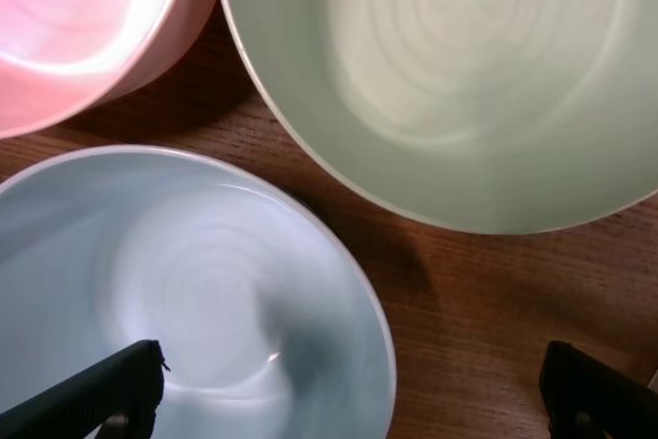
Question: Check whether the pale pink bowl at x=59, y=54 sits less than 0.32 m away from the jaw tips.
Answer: Yes.

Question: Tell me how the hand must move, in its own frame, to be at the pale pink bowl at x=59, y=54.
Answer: 0.094 m to the left, 0.065 m up, 0.066 m forward.

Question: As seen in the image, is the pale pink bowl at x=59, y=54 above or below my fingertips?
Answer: Above.

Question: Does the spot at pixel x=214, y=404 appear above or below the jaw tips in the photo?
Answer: Below.

